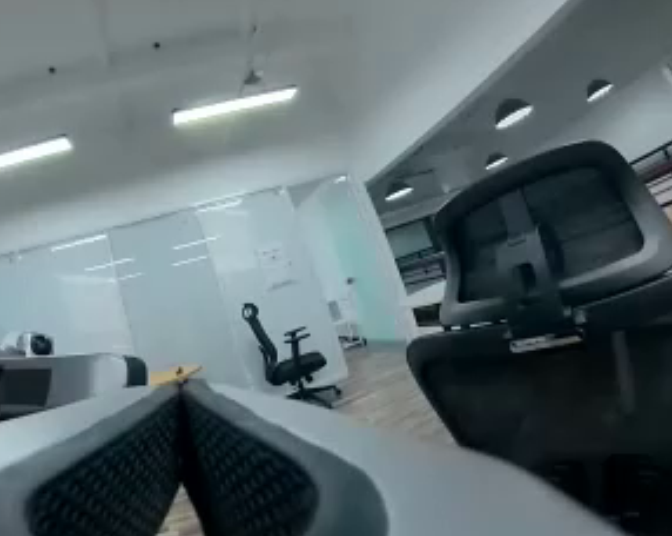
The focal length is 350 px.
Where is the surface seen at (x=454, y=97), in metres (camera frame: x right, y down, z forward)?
(1.154, -1.465, 3.158)

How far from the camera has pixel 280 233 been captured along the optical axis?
412.9 centimetres

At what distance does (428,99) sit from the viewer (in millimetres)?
3427

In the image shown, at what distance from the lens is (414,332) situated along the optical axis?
468.7cm

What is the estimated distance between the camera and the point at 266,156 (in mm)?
4190

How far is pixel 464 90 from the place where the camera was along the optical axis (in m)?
3.04

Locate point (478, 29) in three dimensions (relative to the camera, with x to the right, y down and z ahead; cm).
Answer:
(131.2, -184.0, 267.2)

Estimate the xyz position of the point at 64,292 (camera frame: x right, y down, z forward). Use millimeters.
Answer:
(-2702, 365, 2936)

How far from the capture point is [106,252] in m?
3.19

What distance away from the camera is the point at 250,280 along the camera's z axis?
3869 millimetres

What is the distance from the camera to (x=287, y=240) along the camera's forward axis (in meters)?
4.16

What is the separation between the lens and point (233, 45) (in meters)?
3.09
